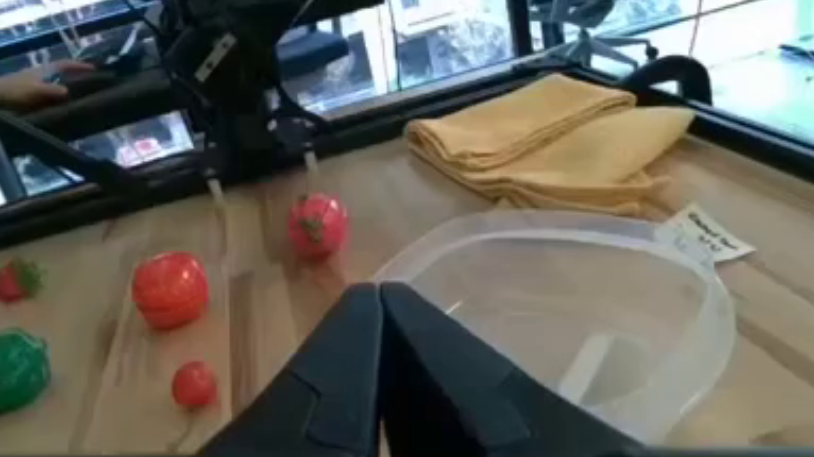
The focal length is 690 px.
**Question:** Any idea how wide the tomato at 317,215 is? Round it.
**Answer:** Around 2in across.

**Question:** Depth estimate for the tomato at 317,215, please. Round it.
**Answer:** Roughly 21in.

